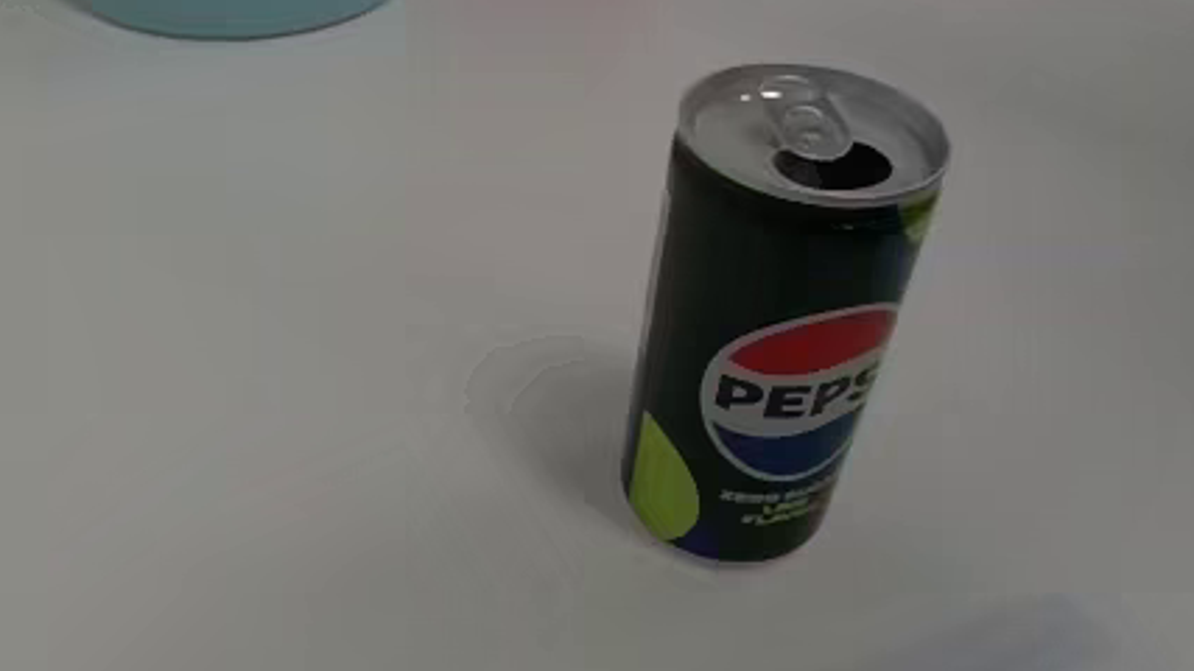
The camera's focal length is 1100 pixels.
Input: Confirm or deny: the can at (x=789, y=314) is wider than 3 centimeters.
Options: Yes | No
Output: Yes
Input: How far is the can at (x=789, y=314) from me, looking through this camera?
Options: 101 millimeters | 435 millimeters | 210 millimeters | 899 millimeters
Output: 210 millimeters
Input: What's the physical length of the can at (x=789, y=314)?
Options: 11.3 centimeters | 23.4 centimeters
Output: 11.3 centimeters
